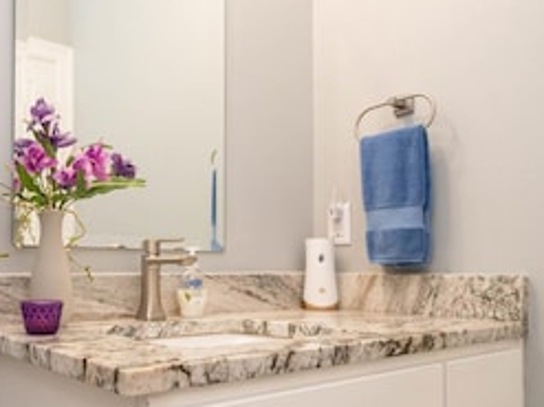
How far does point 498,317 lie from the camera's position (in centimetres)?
139

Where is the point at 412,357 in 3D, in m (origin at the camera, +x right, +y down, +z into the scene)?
(0.24, 0.29, 1.05)

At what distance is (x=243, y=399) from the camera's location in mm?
733

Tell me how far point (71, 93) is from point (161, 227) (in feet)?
1.29

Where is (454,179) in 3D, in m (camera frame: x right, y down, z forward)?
(0.42, -0.05, 1.51)

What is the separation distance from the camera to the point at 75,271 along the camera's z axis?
113 centimetres

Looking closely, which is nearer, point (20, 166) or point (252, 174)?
point (20, 166)

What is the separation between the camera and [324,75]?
5.81 ft

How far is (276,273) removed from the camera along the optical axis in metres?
1.59

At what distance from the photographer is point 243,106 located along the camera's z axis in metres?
1.58

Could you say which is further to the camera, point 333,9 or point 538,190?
point 333,9

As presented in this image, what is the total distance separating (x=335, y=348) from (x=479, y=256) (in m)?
0.72

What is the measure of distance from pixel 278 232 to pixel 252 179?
18 centimetres

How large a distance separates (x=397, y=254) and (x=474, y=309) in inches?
8.3

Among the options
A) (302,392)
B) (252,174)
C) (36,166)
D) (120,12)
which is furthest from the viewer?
(252,174)

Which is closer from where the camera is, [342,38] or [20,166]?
[20,166]

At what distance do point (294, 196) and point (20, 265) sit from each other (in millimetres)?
880

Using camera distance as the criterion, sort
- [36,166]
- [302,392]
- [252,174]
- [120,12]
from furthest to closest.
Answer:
[252,174]
[120,12]
[36,166]
[302,392]

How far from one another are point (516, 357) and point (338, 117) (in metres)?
0.79

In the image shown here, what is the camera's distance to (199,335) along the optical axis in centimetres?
120

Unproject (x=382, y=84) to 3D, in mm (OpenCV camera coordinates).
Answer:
(268, -315, 1653)

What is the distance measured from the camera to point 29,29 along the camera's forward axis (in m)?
1.10

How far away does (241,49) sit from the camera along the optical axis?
1.59m
